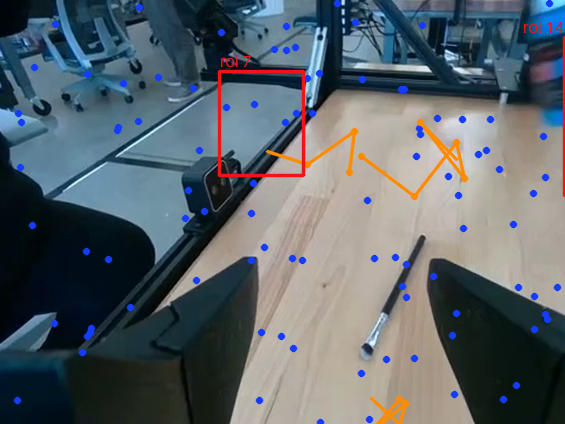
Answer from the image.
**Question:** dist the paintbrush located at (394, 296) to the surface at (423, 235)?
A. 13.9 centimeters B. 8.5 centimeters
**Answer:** B.

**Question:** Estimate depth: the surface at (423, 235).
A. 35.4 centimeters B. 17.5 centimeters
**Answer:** A.

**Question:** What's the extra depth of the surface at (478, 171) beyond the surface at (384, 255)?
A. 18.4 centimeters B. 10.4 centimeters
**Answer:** B.

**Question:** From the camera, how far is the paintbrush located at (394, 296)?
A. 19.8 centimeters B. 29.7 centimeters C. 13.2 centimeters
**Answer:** B.

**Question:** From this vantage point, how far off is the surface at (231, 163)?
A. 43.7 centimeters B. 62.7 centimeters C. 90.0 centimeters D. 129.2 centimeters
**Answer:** A.

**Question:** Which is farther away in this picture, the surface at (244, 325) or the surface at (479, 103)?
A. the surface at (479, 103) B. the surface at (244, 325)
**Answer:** A.

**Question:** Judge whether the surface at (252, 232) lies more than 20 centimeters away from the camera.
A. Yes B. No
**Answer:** A.

